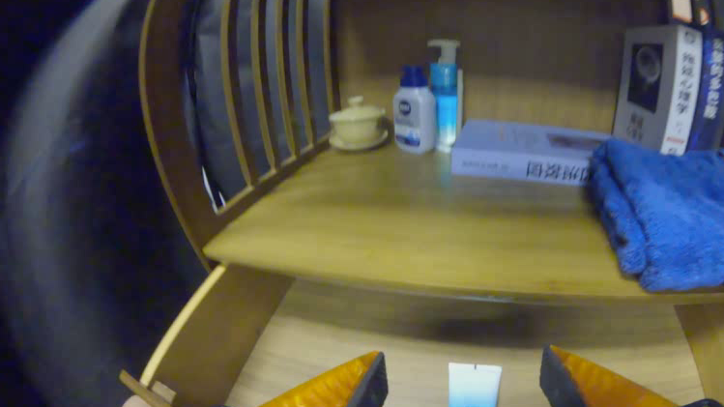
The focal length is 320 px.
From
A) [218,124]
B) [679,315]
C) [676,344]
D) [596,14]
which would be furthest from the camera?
[218,124]

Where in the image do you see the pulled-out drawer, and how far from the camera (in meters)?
[302, 332], 0.336 meters

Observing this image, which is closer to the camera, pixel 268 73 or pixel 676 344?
pixel 676 344

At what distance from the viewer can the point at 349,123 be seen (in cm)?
44.4

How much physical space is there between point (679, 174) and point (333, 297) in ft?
1.336

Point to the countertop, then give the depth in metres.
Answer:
[418, 236], 0.257 metres

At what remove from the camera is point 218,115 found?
635mm

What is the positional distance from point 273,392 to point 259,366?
0.041 metres

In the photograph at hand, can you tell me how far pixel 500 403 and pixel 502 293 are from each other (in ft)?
0.446

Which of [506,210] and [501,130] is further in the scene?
[501,130]

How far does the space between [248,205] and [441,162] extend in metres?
0.247

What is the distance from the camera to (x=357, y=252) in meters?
0.250

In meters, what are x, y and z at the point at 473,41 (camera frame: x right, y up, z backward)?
(0.142, 0.290, -0.403)

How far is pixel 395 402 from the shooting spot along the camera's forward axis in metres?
0.235

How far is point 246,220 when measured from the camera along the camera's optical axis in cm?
33.3

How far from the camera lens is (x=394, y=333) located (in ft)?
1.006

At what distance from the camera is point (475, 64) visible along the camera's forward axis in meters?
0.421

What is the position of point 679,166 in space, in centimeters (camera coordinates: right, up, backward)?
(28.5, 5.4, -18.3)

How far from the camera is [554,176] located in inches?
12.03
